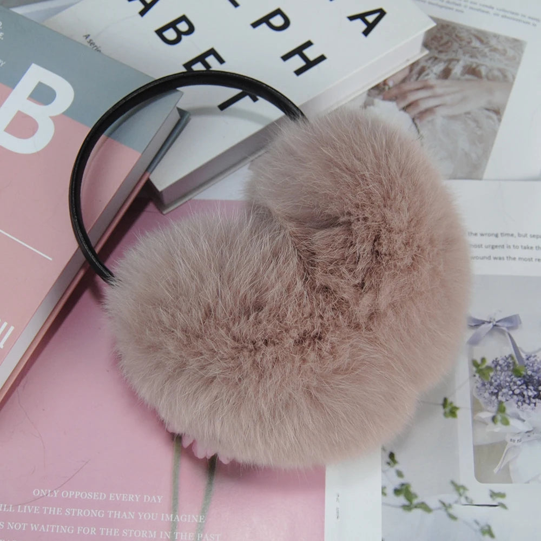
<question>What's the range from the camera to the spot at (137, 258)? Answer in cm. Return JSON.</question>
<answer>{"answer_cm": 36.9}</answer>
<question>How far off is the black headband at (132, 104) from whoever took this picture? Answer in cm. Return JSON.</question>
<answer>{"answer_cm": 41.6}</answer>
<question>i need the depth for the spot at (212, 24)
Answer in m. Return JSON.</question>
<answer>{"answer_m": 0.474}</answer>
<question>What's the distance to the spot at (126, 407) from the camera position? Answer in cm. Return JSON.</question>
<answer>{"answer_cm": 43.4}</answer>
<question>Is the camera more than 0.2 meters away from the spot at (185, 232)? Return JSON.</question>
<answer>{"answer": true}</answer>
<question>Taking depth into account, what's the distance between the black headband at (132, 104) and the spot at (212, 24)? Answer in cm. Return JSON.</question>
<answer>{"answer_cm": 9.1}</answer>
